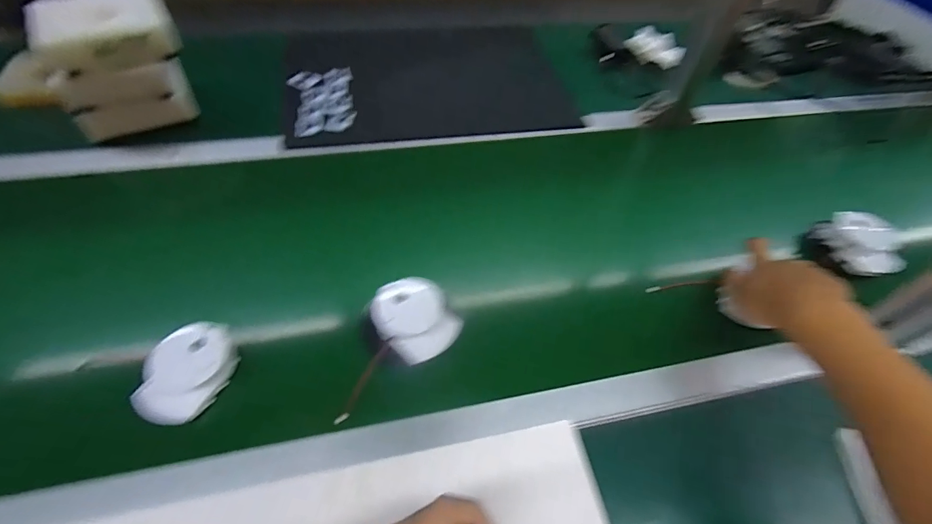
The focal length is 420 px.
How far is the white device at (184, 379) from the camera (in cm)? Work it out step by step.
Endpoints: (224, 324), (146, 421)
True size ≈ 11.8 cm
Size in the image = √((224 - 146)² + (421 - 324)²) = 124 px
Distance = focal length × true size / size in the image = 420 × 11.8 / 124 = 40.0 cm
